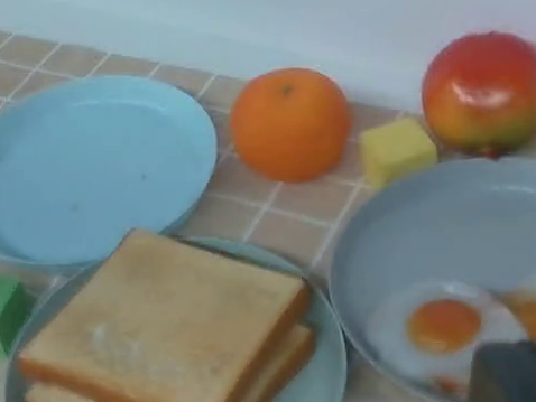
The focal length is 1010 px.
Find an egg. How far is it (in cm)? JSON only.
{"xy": [439, 318], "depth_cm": 54.3}
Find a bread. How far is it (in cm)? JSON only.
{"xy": [154, 343], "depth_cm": 53.0}
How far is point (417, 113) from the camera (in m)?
0.698
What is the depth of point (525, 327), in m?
0.529
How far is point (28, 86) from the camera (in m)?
0.797
